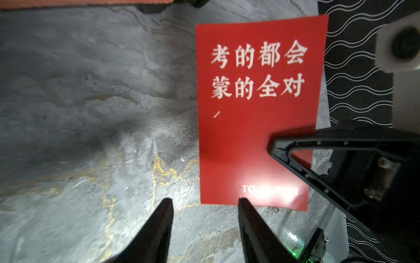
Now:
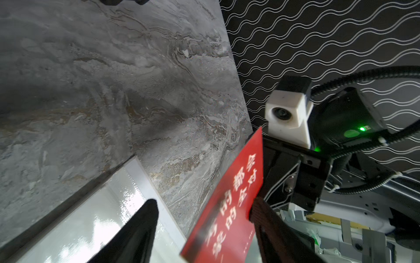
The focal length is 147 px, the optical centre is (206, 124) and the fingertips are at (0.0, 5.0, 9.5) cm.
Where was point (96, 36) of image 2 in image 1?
[125, 60]
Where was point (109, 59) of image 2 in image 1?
[138, 93]
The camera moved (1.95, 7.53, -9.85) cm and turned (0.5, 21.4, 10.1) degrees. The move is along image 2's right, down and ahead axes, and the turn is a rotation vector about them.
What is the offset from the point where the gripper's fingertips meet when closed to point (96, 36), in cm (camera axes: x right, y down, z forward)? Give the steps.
Match in image 1: (125, 60)
Lens distortion: small
Corrected for the turn = (125, 60) rotated by (-0.5, -21.4, -10.1) degrees = (14, 64)
Shift in x = 14 - 96 = -82 px
Pixels from centre = 14 - 206 = -192 px
Depth = (focal length * move right - pixels from centre * move ahead) / shift = (147 * 1.95 - (-192) * (-9.85)) / (-82) = (286.65 - 1891.2) / (-82) = -1604.55 / (-82) = 19.6 cm
Right of the camera ~ -14.8 cm
Down from the camera ~ -11.1 cm
From the fingertips = (right, down, depth) - fingertips = (-14.8, -11.1, 19.6) - (0.0, 5.0, 9.5) = (-14.8, -16.1, 10.1) cm
Is that point where the fingertips would close? no
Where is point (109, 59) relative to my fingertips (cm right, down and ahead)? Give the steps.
Match in image 1: (138, 93)
Lens distortion: small
Corrected for the turn = (138, 93) rotated by (-0.5, -21.4, -10.1) degrees = (46, 107)
Shift in x = 46 - 109 = -63 px
Pixels from centre = 46 - 206 = -160 px
Depth = (focal length * move right - pixels from centre * move ahead) / shift = (147 * 1.95 - (-160) * (-9.85)) / (-63) = (286.65 - 1576) / (-63) = -1289.35 / (-63) = 20.5 cm
Right of the camera ~ -13.6 cm
Down from the camera ~ -8.5 cm
From the fingertips = (right, down, depth) - fingertips = (-13.6, -8.5, 20.5) - (0.0, 5.0, 9.5) = (-13.6, -13.5, 11.0) cm
Is that point where the fingertips would close? no
